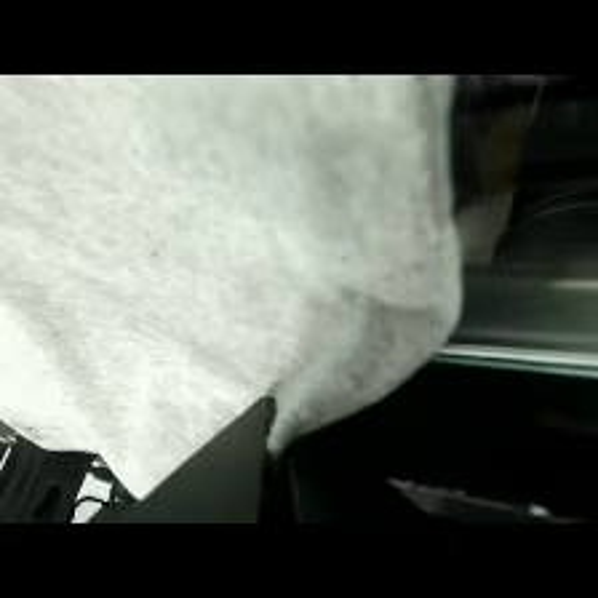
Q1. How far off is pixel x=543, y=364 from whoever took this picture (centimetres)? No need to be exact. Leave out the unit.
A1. 16

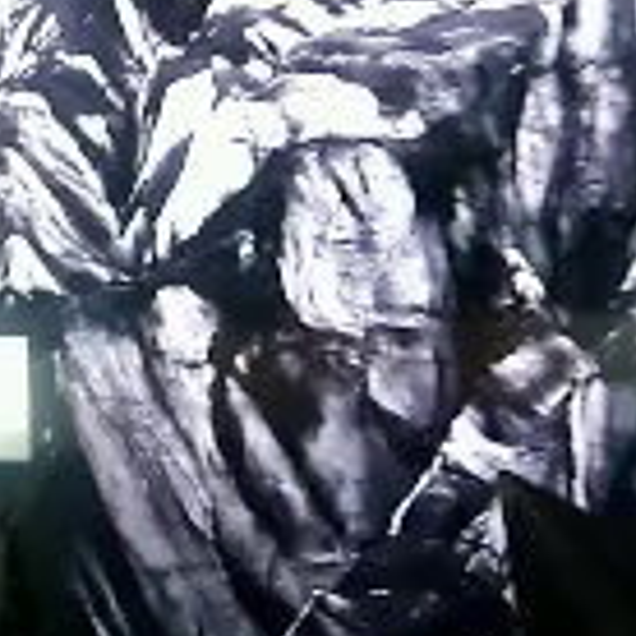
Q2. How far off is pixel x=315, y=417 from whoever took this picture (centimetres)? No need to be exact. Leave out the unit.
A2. 46

